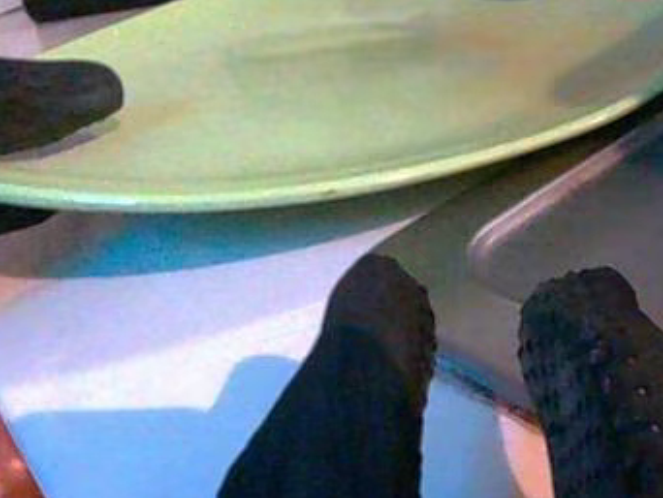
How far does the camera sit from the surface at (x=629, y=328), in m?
That's 0.078 meters.
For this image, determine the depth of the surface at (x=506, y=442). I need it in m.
Looks like 0.123 meters.
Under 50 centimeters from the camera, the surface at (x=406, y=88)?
Yes
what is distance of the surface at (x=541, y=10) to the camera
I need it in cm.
Around 29.2 centimeters.
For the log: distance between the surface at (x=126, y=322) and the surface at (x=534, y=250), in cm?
It comes to 9.9 centimeters.
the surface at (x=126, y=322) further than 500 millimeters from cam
No
